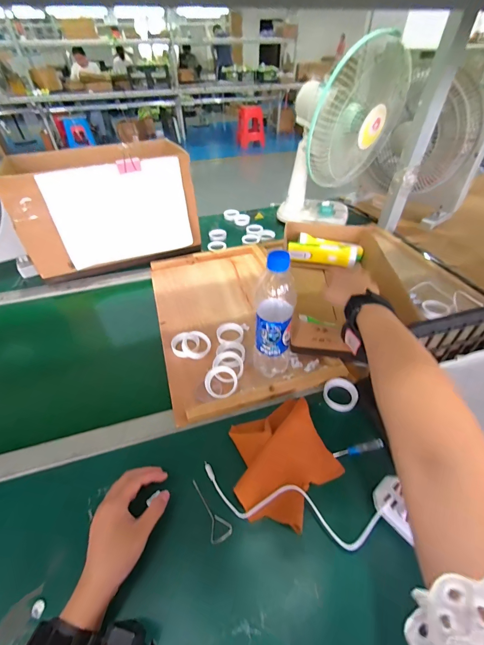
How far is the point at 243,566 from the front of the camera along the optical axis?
33.8 cm

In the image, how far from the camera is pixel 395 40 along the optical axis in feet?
2.253

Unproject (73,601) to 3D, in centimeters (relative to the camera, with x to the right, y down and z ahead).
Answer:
(-16.8, 27.9, 29.1)

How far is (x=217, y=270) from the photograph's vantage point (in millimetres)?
790

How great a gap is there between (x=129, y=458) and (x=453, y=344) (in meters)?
0.550

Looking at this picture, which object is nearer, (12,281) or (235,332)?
(235,332)

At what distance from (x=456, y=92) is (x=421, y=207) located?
28.9 centimetres

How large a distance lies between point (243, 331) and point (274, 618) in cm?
42.1

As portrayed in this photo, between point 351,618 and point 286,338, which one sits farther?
point 286,338

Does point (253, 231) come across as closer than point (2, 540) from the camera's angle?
No

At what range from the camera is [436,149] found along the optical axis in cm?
84.2

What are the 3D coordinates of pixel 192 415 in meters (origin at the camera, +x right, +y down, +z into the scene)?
(-0.078, 0.146, 0.456)

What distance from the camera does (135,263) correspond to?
795 mm

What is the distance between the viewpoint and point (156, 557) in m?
0.346

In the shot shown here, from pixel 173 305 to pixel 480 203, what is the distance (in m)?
1.109

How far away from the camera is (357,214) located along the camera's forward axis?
41.13 inches

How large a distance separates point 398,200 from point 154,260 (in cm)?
72.4

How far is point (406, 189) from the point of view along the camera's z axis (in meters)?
0.826

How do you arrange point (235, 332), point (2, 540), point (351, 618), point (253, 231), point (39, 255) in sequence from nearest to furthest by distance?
point (351, 618) → point (2, 540) → point (235, 332) → point (39, 255) → point (253, 231)

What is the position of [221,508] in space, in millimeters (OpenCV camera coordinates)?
(-27, 242, 379)

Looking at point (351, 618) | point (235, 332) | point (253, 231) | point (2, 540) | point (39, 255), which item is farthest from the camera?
point (253, 231)

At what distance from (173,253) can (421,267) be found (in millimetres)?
687

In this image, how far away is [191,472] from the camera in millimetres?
409
